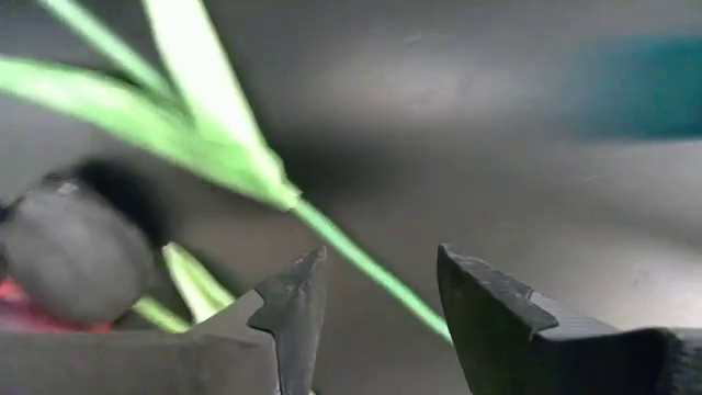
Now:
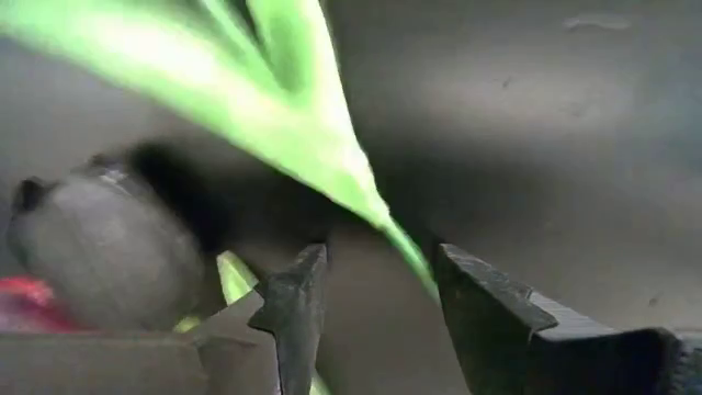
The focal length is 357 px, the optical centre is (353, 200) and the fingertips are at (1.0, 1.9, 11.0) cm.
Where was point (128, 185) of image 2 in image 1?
[80, 196]
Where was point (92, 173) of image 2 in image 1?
[48, 190]
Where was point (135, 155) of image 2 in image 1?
[80, 169]
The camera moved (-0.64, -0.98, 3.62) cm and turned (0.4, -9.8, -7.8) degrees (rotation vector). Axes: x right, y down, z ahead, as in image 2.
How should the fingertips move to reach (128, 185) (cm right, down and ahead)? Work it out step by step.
Match in image 1: (80, 196)
Lens distortion: small
Corrected for the turn = (80, 196) rotated by (-0.4, 9.8, 7.8) degrees = (169, 169)
Shift in x = 169 - 128 = 41 px
Pixels from centre = 169 - 353 = -184 px
Depth = (focal length × move right - pixels from centre × move ahead) / shift = (357 × (-0.64) - (-184) × 3.62) / 41 = (-228.48 - (-666.08)) / 41 = 437.6 / 41 = 10.7 cm
Right of the camera = (x - centre x) × depth / focal length = (128 - 353) × 10.7 / 357 = -6.7 cm
Down from the camera = (y - centre y) × depth / focal length = (185 - 200) × 10.7 / 357 = -0.4 cm
From the fingertips = (right, down, depth) - fingertips = (-6.7, -0.4, 10.7) - (1.0, 1.9, 11.0) = (-7.7, -2.3, -0.3) cm
Would the fingertips close on that exact spot? no
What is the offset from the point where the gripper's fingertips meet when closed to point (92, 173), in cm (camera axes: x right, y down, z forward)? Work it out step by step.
Match in image 1: (48, 190)
Lens distortion: small
Corrected for the turn = (48, 190) rotated by (-0.4, 9.8, 7.8) degrees = (144, 161)
Shift in x = 144 - 92 = 52 px
Pixels from centre = 144 - 353 = -209 px
Depth = (focal length × move right - pixels from centre × move ahead) / shift = (357 × (-0.64) - (-209) × 3.62) / 52 = (-228.48 - (-756.58)) / 52 = 528.1 / 52 = 10.2 cm
Right of the camera = (x - centre x) × depth / focal length = (92 - 353) × 10.2 / 357 = -7.5 cm
Down from the camera = (y - centre y) × depth / focal length = (173 - 200) × 10.2 / 357 = -0.8 cm
From the fingertips = (right, down, depth) - fingertips = (-7.5, -0.8, 10.2) - (1.0, 1.9, 11.0) = (-8.5, -2.7, -0.8) cm
Would the fingertips close on that exact spot? no
